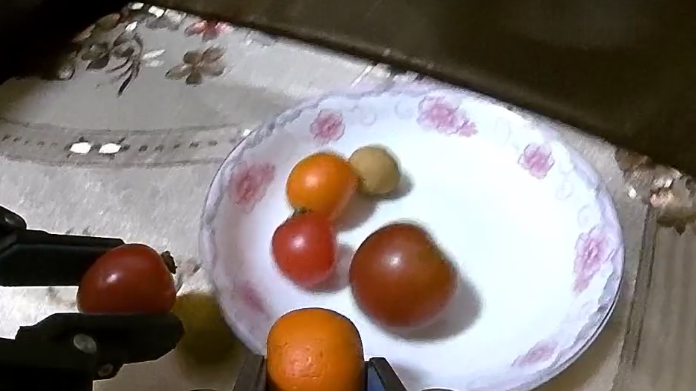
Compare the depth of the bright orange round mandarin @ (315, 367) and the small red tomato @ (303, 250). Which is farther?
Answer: small red tomato
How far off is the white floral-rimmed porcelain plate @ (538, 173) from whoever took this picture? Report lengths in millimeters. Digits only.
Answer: 256
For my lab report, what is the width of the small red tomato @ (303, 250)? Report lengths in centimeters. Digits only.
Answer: 2.7
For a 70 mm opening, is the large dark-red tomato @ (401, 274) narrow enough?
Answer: yes
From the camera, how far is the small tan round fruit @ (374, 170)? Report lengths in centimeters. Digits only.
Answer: 25.5
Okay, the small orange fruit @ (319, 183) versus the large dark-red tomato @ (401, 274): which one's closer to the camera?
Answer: large dark-red tomato
